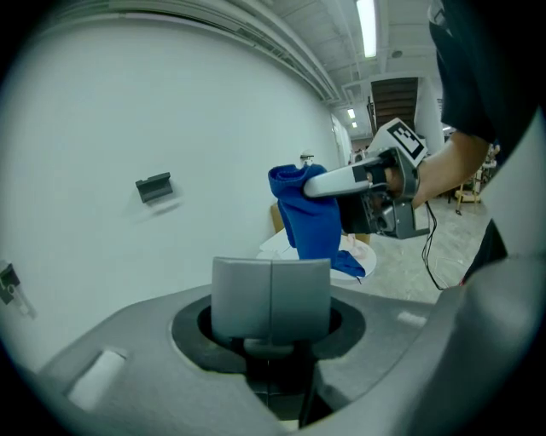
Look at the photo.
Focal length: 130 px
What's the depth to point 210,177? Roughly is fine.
78 centimetres.
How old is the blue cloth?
Can't tell from the photo
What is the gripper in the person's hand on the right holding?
A blue cloth
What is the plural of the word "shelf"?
Shelves
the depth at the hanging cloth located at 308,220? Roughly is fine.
16 centimetres.
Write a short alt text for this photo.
A fisheye view of a person using a hand-held gripper to hold up a blue cloth near a white wall.
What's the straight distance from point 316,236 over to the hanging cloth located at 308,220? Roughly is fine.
2 centimetres.
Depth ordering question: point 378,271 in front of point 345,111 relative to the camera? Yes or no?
Yes.
